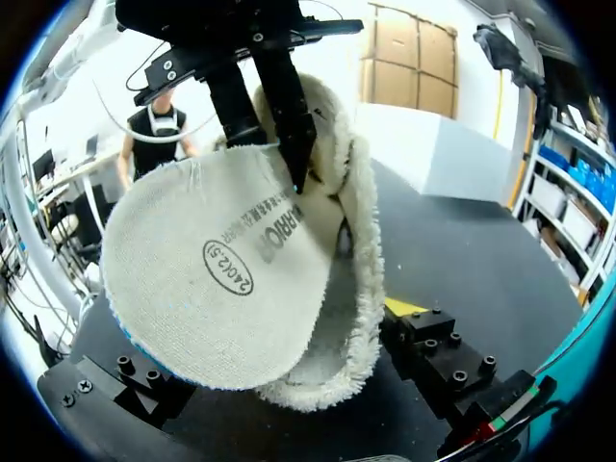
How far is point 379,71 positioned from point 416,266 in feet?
4.593

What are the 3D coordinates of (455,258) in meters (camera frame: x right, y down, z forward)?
(0.161, 0.033, 0.177)

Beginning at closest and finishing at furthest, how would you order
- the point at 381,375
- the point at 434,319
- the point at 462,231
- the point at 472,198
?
the point at 434,319 → the point at 381,375 → the point at 462,231 → the point at 472,198

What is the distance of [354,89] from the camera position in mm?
1195

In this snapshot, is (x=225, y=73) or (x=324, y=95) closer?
(x=225, y=73)

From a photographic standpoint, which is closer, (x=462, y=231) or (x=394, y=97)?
(x=462, y=231)

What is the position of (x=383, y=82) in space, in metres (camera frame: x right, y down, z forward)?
(0.505, -0.964, 1.032)

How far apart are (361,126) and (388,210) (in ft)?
1.280

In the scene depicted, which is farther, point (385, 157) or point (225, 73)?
point (385, 157)

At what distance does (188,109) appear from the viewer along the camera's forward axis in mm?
1209

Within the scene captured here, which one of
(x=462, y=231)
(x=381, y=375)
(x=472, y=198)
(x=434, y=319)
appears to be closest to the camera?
(x=434, y=319)

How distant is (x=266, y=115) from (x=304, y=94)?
0.028 m

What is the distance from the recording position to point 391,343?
0.075 m

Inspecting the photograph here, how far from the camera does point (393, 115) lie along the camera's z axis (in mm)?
357

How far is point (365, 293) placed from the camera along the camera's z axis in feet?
0.280

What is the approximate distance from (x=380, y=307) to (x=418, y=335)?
2.4cm

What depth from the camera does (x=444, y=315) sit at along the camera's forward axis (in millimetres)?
67

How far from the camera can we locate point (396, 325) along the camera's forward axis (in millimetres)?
75

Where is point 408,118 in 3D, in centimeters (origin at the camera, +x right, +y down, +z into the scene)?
(18.9, -20.3, 30.8)

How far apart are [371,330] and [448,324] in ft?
0.110

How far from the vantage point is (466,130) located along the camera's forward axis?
0.241 m

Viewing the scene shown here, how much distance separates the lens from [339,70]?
112.3 centimetres

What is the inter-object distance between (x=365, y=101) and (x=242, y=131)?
134.4 cm
